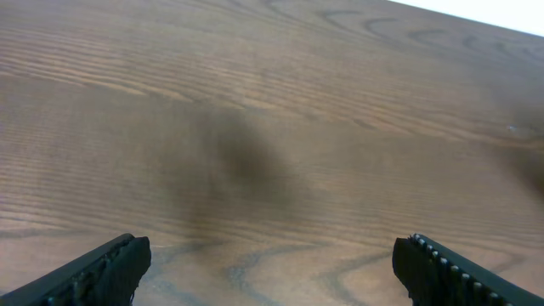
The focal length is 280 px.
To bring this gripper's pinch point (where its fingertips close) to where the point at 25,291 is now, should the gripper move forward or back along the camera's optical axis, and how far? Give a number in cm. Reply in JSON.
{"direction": "back", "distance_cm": 3.7}

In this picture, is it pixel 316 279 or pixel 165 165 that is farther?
pixel 165 165

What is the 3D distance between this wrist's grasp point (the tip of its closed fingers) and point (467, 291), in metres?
0.056

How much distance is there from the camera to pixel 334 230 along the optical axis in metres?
0.343

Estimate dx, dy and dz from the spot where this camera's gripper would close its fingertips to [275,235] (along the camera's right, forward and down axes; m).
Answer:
(0.003, 0.230, 0.062)

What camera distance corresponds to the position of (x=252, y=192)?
1.123 ft

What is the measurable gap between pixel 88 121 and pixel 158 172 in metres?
0.110

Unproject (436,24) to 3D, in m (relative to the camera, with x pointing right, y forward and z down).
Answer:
(0.356, 0.600, -0.284)

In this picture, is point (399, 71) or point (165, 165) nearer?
point (165, 165)

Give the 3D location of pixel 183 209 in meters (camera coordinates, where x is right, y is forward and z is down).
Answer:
(-0.104, 0.316, 0.064)

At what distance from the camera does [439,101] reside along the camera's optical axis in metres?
0.490

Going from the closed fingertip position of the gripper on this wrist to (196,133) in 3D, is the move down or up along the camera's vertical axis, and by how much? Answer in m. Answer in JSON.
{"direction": "up", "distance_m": 0.059}

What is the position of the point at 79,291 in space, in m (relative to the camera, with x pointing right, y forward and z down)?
(-0.049, 0.068, 0.035)

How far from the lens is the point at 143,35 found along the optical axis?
0.415 meters

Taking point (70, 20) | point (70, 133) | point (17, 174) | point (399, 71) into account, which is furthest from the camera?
point (399, 71)

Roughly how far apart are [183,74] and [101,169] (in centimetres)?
17.0

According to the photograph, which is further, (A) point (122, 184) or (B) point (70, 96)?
(B) point (70, 96)

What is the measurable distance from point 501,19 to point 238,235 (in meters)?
0.783

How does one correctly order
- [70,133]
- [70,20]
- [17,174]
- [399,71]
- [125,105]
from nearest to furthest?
[17,174]
[70,133]
[125,105]
[70,20]
[399,71]

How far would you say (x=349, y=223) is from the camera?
35.2 cm

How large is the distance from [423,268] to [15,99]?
446 millimetres

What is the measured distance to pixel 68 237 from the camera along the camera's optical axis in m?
0.279

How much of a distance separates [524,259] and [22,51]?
2.421 ft

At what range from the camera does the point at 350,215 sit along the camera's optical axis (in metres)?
0.357

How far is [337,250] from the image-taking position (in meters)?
0.333

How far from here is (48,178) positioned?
0.300 metres

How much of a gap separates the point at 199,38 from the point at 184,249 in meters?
0.317
